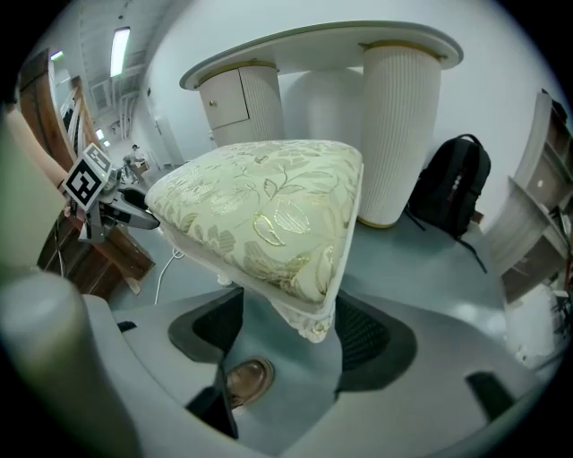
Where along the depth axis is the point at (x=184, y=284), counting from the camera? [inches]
18.9in.

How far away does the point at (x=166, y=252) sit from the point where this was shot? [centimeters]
60.6cm.

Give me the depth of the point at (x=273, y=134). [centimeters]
58.1cm.

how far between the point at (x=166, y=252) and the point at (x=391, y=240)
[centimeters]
114.1cm.

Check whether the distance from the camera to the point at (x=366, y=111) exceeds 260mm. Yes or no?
Yes.

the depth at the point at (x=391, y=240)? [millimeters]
513mm.

